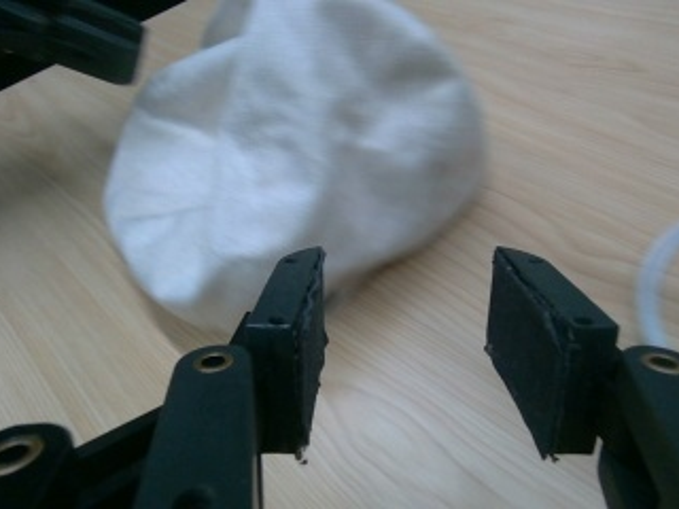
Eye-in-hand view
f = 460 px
What's the as-the-crow-flies distance from the cap at (302, 149) to the point at (285, 211) in cm?
2.2 centimeters
Distance from the point at (215, 391) to the point at (334, 104) in cm?
12.0 centimeters
distance camera the cap at (302, 149)
(in cm)
16.0 centimeters
